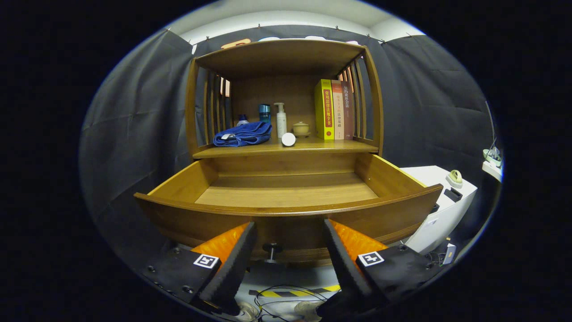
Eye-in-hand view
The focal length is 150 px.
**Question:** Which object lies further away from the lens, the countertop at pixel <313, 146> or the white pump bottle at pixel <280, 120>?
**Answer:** white pump bottle

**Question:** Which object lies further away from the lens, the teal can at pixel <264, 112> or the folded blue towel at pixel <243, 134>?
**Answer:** teal can

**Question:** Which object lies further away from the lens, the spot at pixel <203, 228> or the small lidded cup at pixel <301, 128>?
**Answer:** small lidded cup at pixel <301, 128>

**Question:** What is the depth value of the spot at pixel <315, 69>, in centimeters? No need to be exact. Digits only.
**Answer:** 51

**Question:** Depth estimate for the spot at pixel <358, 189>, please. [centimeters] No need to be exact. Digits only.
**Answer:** 37

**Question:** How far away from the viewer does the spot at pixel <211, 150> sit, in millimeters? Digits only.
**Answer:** 425

